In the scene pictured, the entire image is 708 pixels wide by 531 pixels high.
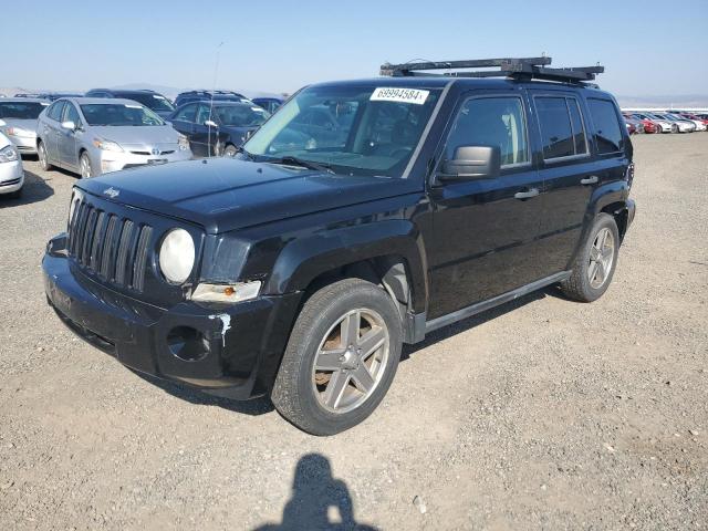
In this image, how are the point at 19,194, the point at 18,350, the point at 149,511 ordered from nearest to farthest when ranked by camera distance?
the point at 149,511 → the point at 18,350 → the point at 19,194

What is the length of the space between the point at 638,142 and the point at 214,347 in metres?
35.4

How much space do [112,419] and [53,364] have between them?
909 mm

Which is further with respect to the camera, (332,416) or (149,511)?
(332,416)

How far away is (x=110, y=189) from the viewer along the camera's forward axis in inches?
131

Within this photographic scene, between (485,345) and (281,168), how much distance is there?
209 centimetres

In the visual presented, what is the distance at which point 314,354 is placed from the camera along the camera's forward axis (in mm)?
3100

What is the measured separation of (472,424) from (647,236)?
6526 mm

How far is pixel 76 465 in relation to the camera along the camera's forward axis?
3029 mm

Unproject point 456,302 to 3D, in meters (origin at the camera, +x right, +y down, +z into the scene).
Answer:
(0.68, 0.24, 4.04)

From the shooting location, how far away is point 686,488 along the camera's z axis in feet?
9.99

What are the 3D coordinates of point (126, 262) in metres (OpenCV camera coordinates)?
(-1.13, -0.01, 3.05)

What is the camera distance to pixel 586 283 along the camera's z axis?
18.1 ft

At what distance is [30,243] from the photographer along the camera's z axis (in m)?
7.09

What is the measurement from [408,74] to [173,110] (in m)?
13.9

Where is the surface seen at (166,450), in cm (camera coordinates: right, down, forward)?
(-98, 96, 318)

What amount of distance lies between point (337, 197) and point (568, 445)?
1860 millimetres

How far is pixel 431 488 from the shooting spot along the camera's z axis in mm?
2969

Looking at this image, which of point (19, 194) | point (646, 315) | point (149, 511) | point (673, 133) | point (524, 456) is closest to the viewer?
point (149, 511)

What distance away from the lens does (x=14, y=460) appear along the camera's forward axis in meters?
3.04

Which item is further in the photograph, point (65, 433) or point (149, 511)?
point (65, 433)

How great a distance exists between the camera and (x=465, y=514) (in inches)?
110

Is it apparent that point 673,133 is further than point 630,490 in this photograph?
Yes
